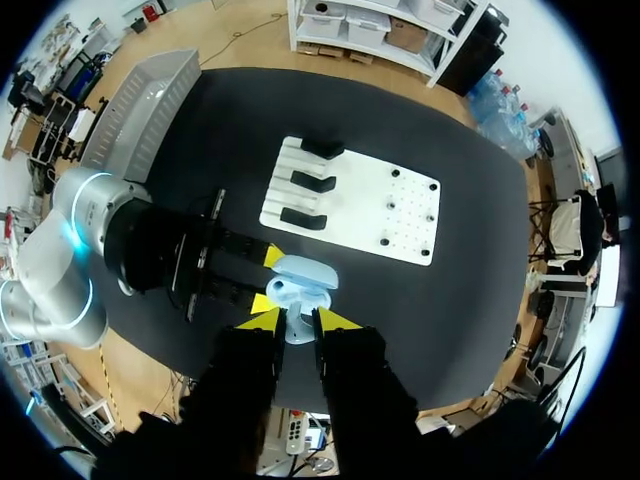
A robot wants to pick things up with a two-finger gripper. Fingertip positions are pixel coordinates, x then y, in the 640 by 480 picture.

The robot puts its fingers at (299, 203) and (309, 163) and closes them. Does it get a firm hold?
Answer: Yes

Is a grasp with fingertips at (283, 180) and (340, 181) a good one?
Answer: Yes

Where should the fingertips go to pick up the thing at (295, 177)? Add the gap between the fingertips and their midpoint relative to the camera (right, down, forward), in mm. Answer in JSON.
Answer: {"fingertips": [[309, 197], [315, 173]], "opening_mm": 42, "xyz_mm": [7, -74, 321]}

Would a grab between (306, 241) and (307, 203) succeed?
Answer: Yes

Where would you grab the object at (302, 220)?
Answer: [[299, 235], [306, 208]]

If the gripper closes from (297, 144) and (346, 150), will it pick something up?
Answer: Yes

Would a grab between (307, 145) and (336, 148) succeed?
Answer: No

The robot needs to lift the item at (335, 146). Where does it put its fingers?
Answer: [[319, 164], [323, 140]]

